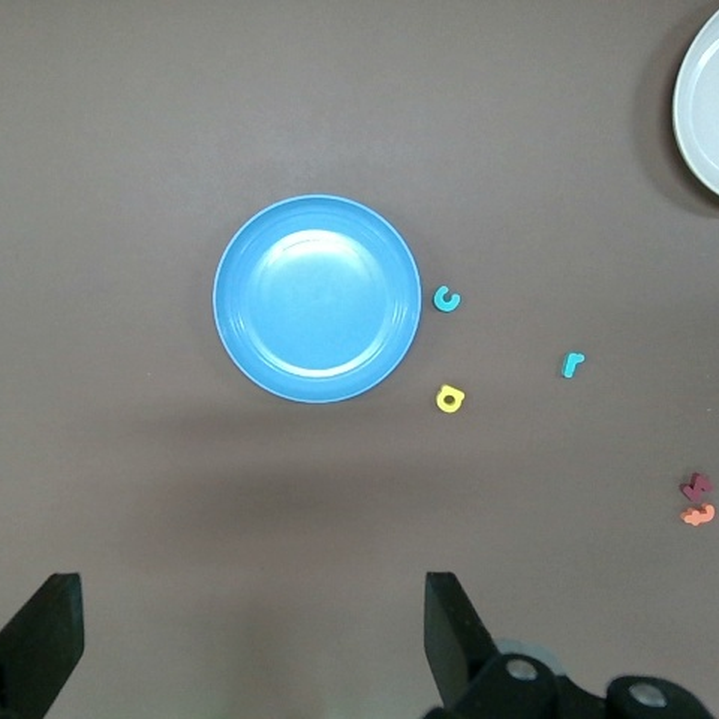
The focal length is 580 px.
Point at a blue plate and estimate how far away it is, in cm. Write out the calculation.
Location: (315, 283)
Edges: (317, 195), (317, 402)
Size in the image = 402 - 195 = 207 px
Physical size: about 19.8 cm
Distance = focal length * physical size / size in the image = 580 * 19.8 / 207 = 55.5 cm
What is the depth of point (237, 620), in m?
0.641
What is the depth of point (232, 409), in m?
0.600
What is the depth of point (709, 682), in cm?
63.4
